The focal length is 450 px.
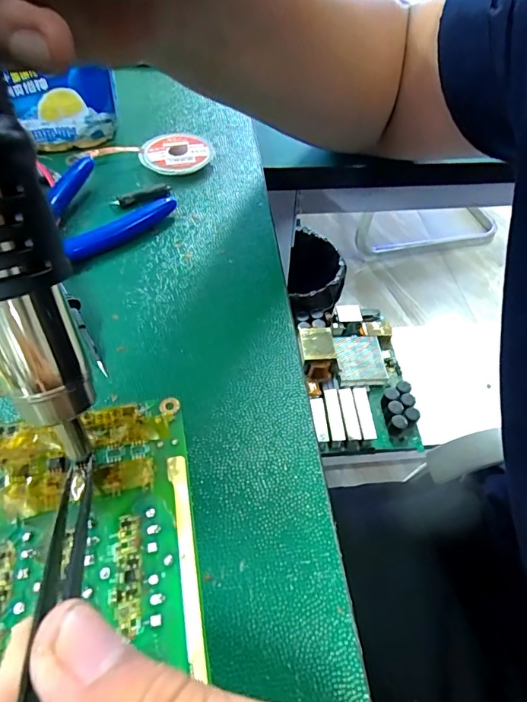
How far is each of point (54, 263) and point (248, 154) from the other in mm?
271

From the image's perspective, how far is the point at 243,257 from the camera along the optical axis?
0.897 ft

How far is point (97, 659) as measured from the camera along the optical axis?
7.2 centimetres

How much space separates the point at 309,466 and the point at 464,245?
61.81 inches

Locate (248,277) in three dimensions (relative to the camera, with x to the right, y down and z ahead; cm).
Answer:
(-0.9, -4.3, 26.5)

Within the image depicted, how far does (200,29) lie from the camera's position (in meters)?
0.175

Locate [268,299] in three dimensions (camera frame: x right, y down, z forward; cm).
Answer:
(0.3, -2.9, 25.3)

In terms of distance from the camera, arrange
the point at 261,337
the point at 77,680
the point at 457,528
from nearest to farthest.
the point at 77,680 → the point at 261,337 → the point at 457,528

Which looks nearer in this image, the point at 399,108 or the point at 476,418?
the point at 399,108

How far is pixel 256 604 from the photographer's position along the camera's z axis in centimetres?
15.8

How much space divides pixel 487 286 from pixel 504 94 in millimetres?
1320

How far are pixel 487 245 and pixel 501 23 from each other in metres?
1.477

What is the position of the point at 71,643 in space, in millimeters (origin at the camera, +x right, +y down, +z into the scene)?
(-31, 48, 72)

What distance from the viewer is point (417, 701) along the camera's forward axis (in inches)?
11.14

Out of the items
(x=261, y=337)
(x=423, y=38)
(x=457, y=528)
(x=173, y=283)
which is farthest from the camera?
(x=457, y=528)

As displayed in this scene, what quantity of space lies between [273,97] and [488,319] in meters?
1.295

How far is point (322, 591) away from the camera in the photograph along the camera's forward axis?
0.528 feet

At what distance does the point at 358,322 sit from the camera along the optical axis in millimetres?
1020

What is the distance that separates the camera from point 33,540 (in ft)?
0.447

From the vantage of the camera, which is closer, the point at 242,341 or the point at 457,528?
the point at 242,341

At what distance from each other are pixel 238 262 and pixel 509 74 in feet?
0.576

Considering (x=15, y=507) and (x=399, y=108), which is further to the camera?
(x=399, y=108)

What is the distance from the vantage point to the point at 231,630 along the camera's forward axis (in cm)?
15.1
